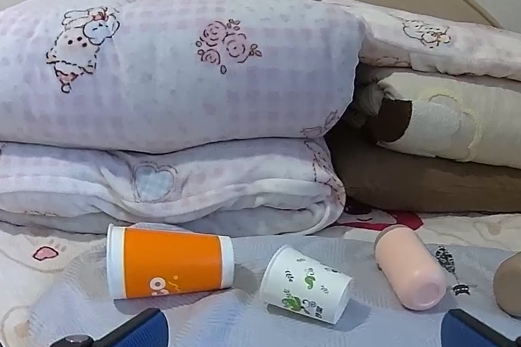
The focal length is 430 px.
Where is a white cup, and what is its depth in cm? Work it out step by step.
Pixel: (299, 284)
Opposite edges: (266, 269), (344, 308)
Size in pixels = sqrt((344 - 266)^2 + (308 - 269)^2) = 87 px
Actual size: about 8.8 cm
Distance from the camera = focal length * actual size / size in pixels = 430 * 8.8 / 87 = 43.5 cm
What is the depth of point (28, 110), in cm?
48.4
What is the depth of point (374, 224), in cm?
69.9
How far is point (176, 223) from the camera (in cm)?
58.8
